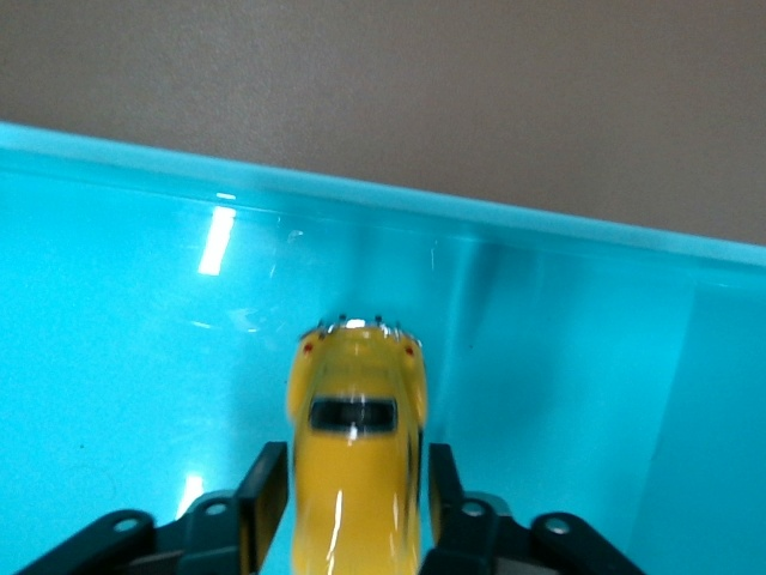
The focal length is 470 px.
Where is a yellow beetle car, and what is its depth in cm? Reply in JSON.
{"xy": [357, 400], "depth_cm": 14.1}
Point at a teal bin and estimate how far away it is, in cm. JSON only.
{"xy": [594, 350], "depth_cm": 19.9}
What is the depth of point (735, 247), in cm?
20.0
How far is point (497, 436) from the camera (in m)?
0.202
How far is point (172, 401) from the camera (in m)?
0.184
